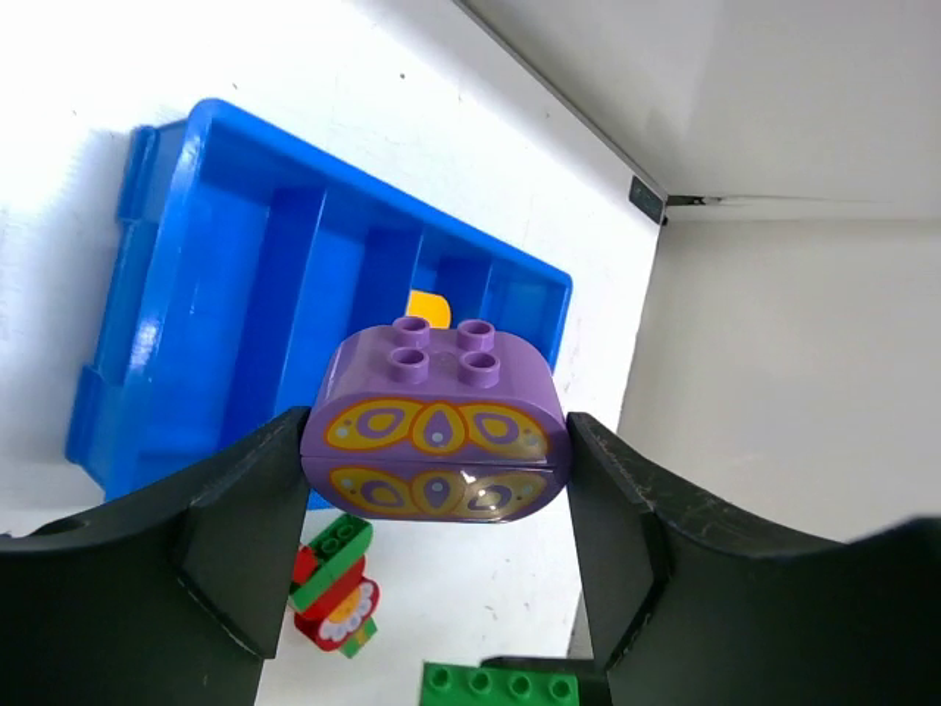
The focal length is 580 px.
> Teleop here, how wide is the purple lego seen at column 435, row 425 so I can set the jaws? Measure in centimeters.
It's about 5.6 cm across.
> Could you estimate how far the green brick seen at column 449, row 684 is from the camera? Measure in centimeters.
Around 22.7 cm.
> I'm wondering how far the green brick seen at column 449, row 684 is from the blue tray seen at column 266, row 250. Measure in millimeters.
About 270 mm, straight-line.
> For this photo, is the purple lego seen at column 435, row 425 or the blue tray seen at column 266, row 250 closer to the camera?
The purple lego, it seems.
